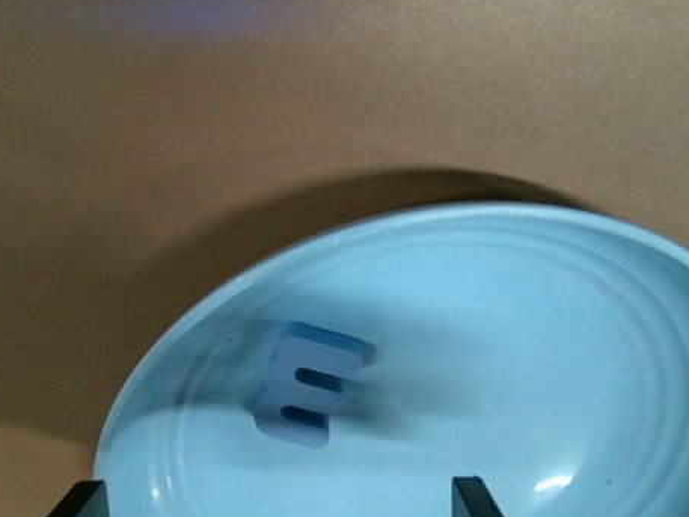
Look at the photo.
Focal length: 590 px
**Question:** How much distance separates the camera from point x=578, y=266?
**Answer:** About 15.7 centimeters.

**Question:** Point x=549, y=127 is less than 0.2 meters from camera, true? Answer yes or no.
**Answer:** yes

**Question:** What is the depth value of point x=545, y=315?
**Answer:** It's roughly 16.8 centimeters from the lens.

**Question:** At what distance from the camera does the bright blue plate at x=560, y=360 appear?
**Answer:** 17.6 centimeters from the camera.

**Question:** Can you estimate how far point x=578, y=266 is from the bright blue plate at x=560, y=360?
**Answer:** Around 3.5 centimeters.

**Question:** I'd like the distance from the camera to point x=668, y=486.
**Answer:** 19.8 centimeters, roughly.

